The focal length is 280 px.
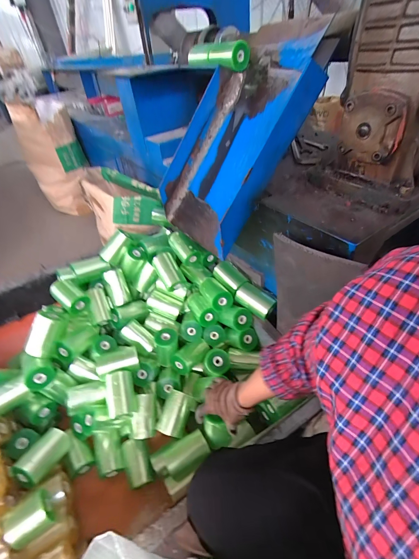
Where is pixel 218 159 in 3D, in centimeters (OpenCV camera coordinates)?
(2.6, -35.1, 80.9)

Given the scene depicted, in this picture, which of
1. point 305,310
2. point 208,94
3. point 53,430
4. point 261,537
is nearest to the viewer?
point 261,537

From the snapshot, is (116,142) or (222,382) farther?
(116,142)

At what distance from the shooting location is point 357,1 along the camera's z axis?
146.9 centimetres

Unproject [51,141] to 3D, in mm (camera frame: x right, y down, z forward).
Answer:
(-964, -842, 1678)

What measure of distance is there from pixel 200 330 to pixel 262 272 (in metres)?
0.258

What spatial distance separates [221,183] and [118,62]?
96.8 cm

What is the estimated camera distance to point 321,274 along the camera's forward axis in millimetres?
522

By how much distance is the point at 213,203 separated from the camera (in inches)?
30.24

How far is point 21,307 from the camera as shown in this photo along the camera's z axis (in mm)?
954

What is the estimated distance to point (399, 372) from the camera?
8.14 inches

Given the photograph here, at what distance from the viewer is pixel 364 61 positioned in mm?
504

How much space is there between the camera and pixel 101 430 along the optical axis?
69.3cm

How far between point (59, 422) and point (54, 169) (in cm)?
164.1

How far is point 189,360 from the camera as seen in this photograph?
0.803 metres

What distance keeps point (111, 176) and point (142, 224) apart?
1.352ft

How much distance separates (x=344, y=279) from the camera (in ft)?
1.546

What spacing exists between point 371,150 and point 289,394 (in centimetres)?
49.5

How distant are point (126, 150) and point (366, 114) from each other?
1.072m

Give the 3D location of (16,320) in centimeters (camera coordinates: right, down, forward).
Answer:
(-67.3, 14.2, 96.1)

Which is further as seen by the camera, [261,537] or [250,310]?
[250,310]

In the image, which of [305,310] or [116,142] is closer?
[305,310]

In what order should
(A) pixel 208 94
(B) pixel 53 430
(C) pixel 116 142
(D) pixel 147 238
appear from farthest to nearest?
1. (C) pixel 116 142
2. (D) pixel 147 238
3. (A) pixel 208 94
4. (B) pixel 53 430
